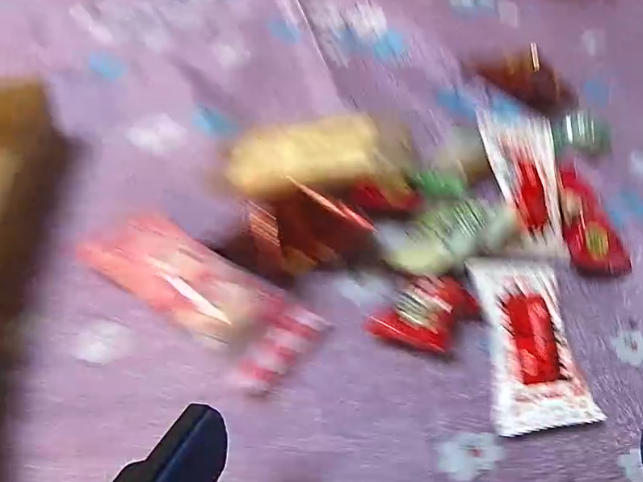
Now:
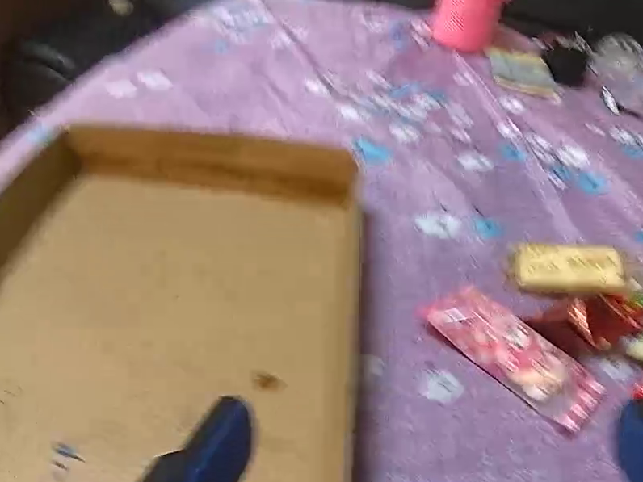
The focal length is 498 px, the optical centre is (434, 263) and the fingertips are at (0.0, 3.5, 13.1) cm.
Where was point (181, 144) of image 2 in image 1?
out of view
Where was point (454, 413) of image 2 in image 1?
[109, 378]
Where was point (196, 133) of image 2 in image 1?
out of view
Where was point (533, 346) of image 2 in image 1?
[205, 274]
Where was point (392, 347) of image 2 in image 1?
[56, 300]
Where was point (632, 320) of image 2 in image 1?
[360, 214]
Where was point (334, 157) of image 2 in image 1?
[23, 85]
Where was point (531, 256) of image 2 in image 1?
[252, 149]
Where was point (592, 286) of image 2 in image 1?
[323, 173]
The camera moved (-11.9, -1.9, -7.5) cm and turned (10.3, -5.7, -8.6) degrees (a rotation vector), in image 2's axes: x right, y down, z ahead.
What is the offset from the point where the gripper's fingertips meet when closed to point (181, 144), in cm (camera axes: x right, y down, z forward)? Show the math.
In image 1: out of view, so can't triangulate
Depth by eye ≈ 27.0 cm
Right of the camera ≈ -15.5 cm
Down from the camera ≈ -7.3 cm
Offset = (right, down, depth) − fingertips = (-15.5, -7.3, 27.0) − (0.0, 3.5, 13.1) = (-15.5, -10.8, 13.9) cm
Would closing now pinch that exact spot? no
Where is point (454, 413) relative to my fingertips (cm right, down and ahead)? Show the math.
In image 1: (109, 378)
Lens distortion: too large to triangulate
Depth by eye ≈ 22.3 cm
Right of the camera ≈ 0.9 cm
Down from the camera ≈ 7.0 cm
Offset = (right, down, depth) − fingertips = (0.9, 7.0, 22.3) − (0.0, 3.5, 13.1) = (0.9, 3.5, 9.2) cm
Would closing now pinch that exact spot? no
